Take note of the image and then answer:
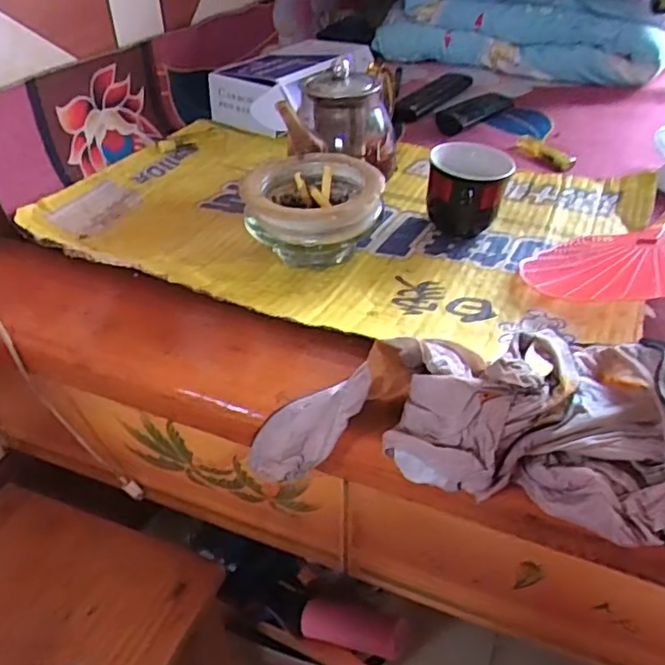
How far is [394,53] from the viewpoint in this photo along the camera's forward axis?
3.215 ft

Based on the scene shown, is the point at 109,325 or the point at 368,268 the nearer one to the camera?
the point at 109,325

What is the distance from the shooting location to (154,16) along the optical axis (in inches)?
26.74

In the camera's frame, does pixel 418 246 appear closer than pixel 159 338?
No

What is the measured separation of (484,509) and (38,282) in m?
0.360

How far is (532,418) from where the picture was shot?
0.988 feet

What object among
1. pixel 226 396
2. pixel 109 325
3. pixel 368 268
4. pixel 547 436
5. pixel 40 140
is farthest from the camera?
pixel 40 140

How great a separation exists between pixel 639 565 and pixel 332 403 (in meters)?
0.174

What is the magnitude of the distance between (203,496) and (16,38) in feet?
1.336

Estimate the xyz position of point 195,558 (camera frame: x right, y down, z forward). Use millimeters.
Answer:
(-118, 194, 540)

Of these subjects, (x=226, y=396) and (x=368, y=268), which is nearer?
(x=226, y=396)

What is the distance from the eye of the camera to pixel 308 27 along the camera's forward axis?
1.010 m

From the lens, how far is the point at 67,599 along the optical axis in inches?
20.74

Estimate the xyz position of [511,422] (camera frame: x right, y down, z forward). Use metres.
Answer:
(0.086, 0.043, 0.302)

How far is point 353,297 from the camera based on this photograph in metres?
0.468

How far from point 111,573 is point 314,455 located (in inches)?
11.87

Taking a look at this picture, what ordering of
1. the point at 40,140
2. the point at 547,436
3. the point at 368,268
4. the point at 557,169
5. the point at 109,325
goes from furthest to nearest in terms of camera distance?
the point at 557,169 > the point at 40,140 > the point at 368,268 > the point at 109,325 > the point at 547,436

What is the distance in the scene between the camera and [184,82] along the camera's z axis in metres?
0.734

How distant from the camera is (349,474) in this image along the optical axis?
14.41 inches

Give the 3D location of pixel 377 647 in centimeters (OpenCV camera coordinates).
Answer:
(5.4, 37.5, 74.9)

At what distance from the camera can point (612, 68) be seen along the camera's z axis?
871 millimetres

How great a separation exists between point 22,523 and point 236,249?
0.324 meters

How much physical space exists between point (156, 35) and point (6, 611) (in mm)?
586
